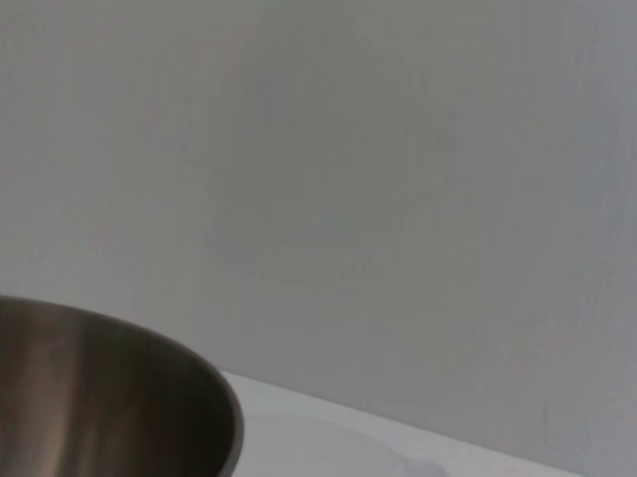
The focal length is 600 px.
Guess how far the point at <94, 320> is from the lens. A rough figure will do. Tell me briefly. The distance between the lens and the point at <94, 320> is 24 centimetres.
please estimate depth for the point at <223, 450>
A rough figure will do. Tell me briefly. Along the camera's viewing axis, the point at <223, 450> is 18 centimetres out.
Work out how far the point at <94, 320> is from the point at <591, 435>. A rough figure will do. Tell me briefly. distance from the point at <94, 320> to the point at <591, 435> is roughly 31 centimetres
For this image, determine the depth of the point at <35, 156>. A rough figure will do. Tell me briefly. The distance between the lens and the point at <35, 156> is 45 centimetres.
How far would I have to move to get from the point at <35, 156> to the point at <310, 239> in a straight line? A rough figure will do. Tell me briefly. Going straight from the point at <35, 156> to the point at <310, 239> covers 22 centimetres.
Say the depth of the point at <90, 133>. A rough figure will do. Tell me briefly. In camera coordinates, the point at <90, 133> has a depth of 43 centimetres.
